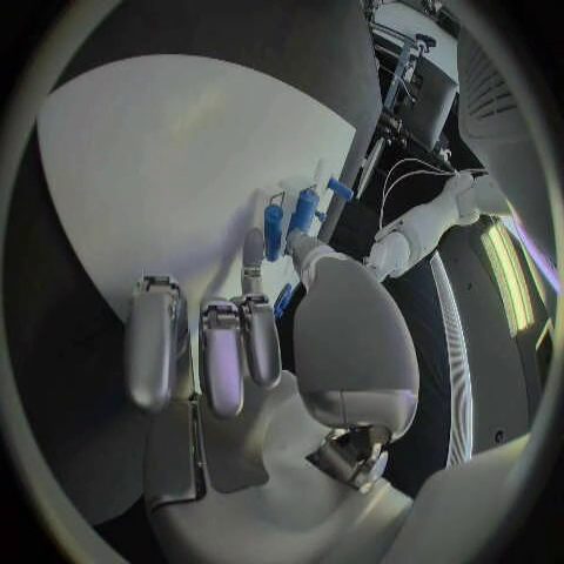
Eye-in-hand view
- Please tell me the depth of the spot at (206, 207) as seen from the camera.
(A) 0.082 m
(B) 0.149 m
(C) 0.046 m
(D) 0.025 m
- (A)
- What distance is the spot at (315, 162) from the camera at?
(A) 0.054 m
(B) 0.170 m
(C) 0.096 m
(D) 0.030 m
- (B)
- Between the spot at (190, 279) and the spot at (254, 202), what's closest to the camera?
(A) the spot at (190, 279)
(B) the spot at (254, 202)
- (A)
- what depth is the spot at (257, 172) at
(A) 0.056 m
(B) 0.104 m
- (B)
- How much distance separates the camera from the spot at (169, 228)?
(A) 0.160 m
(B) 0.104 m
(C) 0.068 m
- (C)
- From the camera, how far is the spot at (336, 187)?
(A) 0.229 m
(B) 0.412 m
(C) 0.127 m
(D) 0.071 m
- (A)
